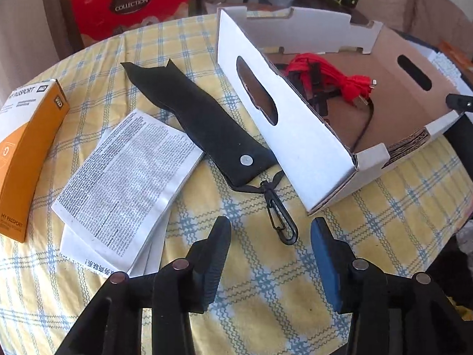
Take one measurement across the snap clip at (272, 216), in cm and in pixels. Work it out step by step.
Actual size ~ 4.0 cm
Endpoints: (260, 184), (282, 242)
Size in the image = sqrt((282 - 260)**2 + (242 - 184)**2) = 62 px
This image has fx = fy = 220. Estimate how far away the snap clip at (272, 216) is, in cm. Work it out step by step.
Distance from the camera = focal length * actual size / size in the image = 220 * 4.0 / 62 = 14.2 cm
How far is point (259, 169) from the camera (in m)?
0.148
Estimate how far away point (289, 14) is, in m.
0.196
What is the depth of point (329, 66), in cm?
18.5
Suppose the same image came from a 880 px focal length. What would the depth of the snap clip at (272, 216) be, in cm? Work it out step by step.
Distance from the camera = focal length * actual size / size in the image = 880 * 4.0 / 62 = 56.8 cm
